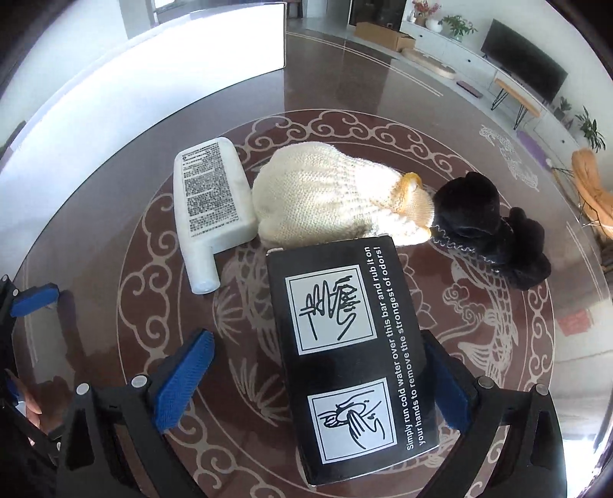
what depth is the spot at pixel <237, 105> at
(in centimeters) ~19.0 centimeters.
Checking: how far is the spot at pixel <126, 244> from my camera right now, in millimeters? ~130 millimeters.
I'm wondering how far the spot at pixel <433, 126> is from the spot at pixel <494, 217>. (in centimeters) ~16.1 centimeters.
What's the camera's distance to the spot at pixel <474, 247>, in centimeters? ~11.7 centimeters.
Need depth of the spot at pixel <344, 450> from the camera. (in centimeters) ~6.8 centimeters.
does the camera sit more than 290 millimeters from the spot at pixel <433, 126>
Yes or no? No.
